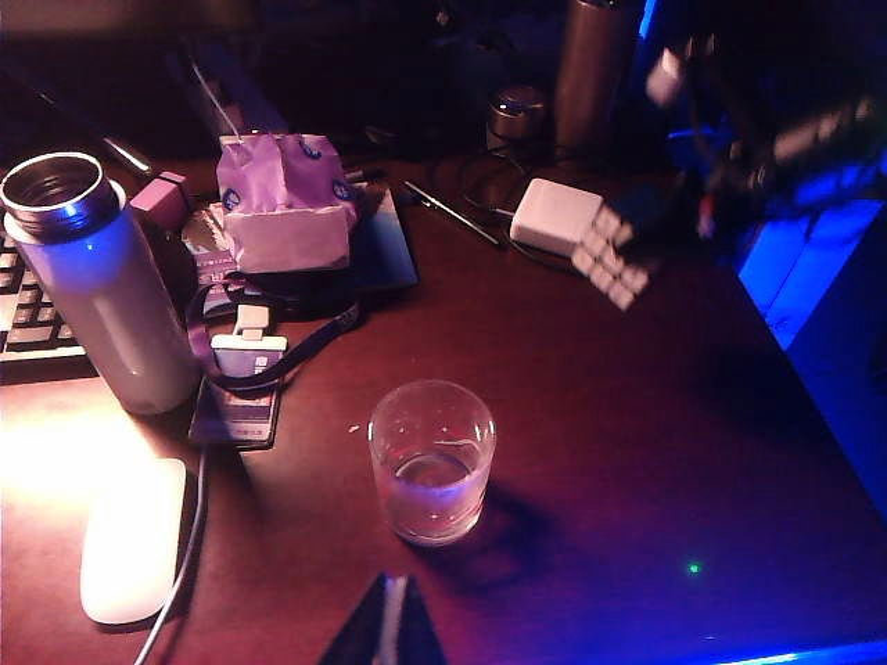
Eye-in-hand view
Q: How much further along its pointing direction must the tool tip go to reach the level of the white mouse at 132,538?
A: approx. 23.2 cm
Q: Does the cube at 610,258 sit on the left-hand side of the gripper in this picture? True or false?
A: false
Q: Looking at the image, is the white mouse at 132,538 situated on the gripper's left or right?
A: left
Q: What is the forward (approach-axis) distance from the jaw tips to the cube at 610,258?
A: approx. 35.9 cm
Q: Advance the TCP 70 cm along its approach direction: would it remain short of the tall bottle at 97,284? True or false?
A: false
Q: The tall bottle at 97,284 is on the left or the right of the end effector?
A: left
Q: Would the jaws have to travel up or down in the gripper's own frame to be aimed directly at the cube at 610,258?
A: down
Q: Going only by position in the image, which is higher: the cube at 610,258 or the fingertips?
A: the cube at 610,258
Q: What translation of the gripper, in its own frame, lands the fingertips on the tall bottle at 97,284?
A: left: 21.1 cm, down: 8.1 cm, forward: 28.5 cm
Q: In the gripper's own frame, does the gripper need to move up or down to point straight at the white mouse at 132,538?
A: down
